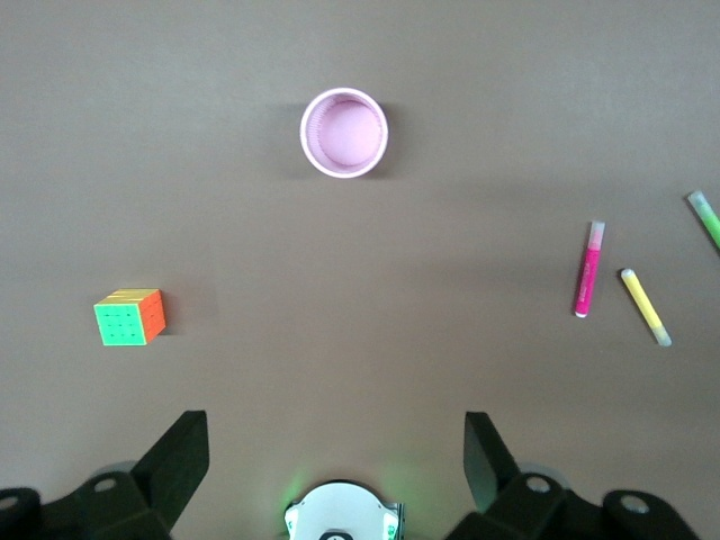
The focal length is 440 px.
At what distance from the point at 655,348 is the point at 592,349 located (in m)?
0.089

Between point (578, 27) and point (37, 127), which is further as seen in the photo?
point (37, 127)

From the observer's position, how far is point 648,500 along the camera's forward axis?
0.096m

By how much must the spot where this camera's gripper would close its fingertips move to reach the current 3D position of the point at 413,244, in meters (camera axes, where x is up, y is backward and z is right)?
(0.102, -0.420, 0.077)

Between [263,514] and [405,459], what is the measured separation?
267 mm

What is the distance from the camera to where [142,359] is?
653mm

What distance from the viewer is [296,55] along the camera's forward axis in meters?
0.517

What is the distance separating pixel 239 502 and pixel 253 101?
24.94 inches

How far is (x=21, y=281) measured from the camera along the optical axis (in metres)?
0.619

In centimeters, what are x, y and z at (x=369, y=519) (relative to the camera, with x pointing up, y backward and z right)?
(-38.7, -68.5, 1.0)

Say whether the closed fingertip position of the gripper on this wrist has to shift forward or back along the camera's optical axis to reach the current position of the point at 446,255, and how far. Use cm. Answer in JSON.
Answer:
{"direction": "forward", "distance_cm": 42.3}

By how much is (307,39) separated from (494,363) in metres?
0.497

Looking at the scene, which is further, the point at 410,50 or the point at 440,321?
the point at 440,321

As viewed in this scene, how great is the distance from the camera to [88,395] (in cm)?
67.6

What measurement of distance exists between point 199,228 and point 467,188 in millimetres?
358

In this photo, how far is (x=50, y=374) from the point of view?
2.185 ft

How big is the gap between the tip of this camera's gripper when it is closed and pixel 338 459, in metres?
0.582

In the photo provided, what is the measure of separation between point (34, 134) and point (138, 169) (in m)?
0.137

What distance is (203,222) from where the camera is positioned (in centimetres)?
58.3

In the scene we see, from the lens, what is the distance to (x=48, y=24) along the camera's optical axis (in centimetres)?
51.4

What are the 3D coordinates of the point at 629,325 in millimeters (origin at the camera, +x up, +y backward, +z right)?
(-72, -610, 375)

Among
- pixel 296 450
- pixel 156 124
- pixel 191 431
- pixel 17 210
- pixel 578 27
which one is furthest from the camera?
pixel 296 450

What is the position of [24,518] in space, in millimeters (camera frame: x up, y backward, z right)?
(-53, -95, -74)

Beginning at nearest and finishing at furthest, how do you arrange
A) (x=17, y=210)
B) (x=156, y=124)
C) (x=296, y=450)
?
(x=156, y=124) < (x=17, y=210) < (x=296, y=450)

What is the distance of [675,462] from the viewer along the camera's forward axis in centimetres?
67.7

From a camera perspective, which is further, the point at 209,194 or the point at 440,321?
the point at 440,321

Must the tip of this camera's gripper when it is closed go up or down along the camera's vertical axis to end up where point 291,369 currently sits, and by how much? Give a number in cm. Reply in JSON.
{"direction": "down", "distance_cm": 7.9}
